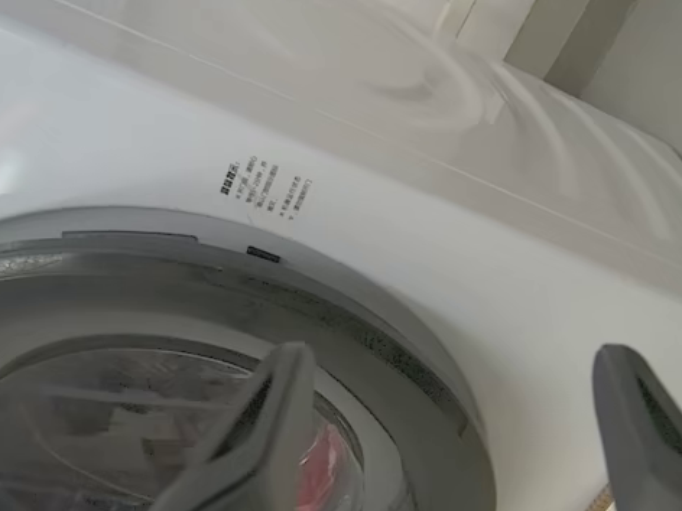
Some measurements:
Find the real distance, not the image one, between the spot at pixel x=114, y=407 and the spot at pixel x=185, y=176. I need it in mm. The spot at pixel x=114, y=407 and the spot at pixel x=185, y=176 are 199 mm apart.
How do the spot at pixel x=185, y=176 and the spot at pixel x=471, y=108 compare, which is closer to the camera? In the comparison between the spot at pixel x=185, y=176 and the spot at pixel x=471, y=108, the closer to the camera is the spot at pixel x=185, y=176.
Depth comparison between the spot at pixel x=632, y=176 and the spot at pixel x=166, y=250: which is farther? Of the spot at pixel x=632, y=176 and the spot at pixel x=166, y=250, the one farther from the camera is the spot at pixel x=632, y=176.
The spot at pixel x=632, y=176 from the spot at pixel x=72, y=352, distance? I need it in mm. As the crow flies, the spot at pixel x=632, y=176 to the spot at pixel x=72, y=352 is 513 mm.
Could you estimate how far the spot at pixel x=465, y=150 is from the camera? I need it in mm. Measured from the camera, the spot at pixel x=465, y=150 is 522 mm away.
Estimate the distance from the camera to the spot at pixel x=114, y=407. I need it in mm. Measured from the camera, the spot at pixel x=114, y=407 is 528 mm away.
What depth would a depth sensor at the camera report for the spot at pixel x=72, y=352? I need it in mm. From the lens, the spot at pixel x=72, y=352 is about 479 mm away.
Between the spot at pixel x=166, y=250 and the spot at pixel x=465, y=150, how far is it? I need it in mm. The spot at pixel x=465, y=150 and the spot at pixel x=166, y=250 sit about 229 mm from each other.
